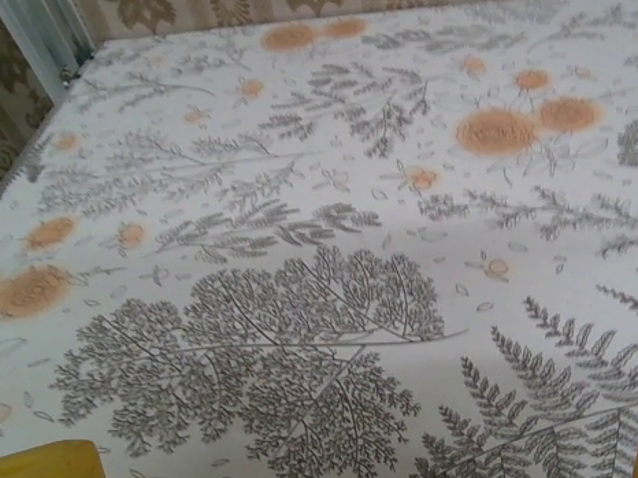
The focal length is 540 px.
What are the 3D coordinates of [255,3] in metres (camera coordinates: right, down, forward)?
(-0.051, -0.192, 0.448)

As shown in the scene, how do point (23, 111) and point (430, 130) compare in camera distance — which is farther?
point (23, 111)

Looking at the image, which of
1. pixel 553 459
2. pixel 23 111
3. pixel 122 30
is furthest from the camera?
pixel 122 30

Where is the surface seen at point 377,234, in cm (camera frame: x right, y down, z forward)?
(2.7, -0.2, 24.3)

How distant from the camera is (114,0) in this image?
1.500ft

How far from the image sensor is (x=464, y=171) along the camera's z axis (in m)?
0.263

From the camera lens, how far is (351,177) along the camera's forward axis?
0.897 ft

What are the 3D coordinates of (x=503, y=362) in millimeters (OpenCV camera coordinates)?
(67, 45, 188)

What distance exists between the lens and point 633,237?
0.217 meters

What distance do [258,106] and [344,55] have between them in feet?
0.240

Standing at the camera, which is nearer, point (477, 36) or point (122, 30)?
point (477, 36)

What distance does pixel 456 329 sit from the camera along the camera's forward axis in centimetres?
20.1

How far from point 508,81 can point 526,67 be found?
0.062 feet

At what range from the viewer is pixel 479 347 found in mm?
194

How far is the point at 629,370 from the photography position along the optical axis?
0.177 meters

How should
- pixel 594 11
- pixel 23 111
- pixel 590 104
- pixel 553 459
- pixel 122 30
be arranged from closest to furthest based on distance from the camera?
pixel 553 459 < pixel 590 104 < pixel 594 11 < pixel 23 111 < pixel 122 30

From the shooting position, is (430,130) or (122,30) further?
(122,30)

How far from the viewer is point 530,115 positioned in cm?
28.5

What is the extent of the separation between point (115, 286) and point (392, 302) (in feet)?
0.415

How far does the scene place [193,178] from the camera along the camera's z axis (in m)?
0.295

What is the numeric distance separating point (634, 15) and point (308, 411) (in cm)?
33.2

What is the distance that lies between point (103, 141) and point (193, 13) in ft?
0.595

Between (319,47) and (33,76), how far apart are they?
0.249 m
